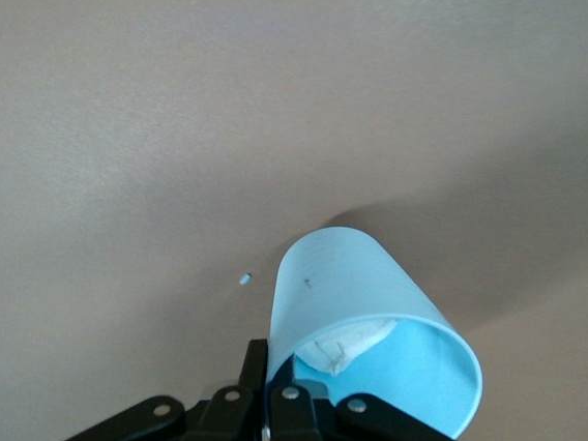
[request] Depth to the point at <281, 408>, please. [cm]
[reply] 11.0cm.
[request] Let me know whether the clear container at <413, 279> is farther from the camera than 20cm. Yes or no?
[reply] Not in this picture.
[request] Locate the blue cup with one point.
[reply] <374, 317>
